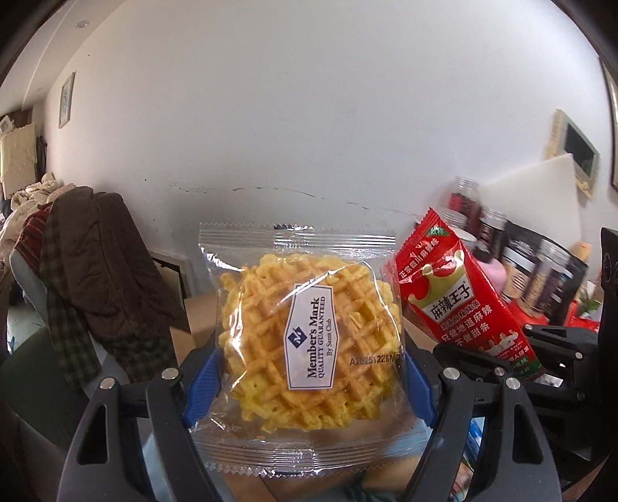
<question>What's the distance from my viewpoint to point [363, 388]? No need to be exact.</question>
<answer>Looks like 8 centimeters.</answer>
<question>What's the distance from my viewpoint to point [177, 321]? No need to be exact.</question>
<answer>Looks like 72 centimeters.</answer>
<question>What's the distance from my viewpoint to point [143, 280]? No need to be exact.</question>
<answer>Looks like 66 centimeters.</answer>
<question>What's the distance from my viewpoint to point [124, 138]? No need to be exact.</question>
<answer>Looks like 64 centimeters.</answer>
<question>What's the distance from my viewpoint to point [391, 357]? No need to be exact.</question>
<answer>Looks like 9 centimeters.</answer>
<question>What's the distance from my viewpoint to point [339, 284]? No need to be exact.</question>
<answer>Looks like 10 centimeters.</answer>
